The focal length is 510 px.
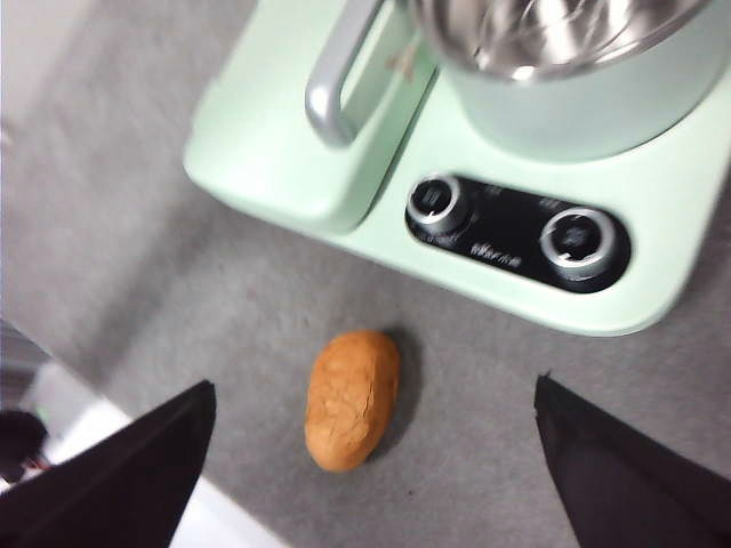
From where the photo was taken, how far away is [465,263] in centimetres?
30.5

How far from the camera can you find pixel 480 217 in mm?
308

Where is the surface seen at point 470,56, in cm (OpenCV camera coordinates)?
(4.6, -10.4, 24.8)

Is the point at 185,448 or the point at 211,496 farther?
the point at 211,496

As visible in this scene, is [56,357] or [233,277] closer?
[233,277]

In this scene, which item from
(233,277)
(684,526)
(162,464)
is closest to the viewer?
(684,526)

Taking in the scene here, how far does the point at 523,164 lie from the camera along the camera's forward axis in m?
0.31

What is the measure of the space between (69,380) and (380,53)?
42.6 cm

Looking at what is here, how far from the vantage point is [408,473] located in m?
0.34

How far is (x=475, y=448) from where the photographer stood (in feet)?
1.06

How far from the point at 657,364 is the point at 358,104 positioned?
234 mm

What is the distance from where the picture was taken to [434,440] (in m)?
0.34

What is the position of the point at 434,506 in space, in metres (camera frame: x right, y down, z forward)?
(0.037, 0.146, 0.322)

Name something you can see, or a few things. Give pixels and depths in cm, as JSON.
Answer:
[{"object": "potato", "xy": [352, 400], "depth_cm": 32.0}]

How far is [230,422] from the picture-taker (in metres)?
0.41

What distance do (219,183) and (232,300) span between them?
116 millimetres

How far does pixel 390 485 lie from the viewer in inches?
13.32

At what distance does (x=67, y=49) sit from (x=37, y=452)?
544mm
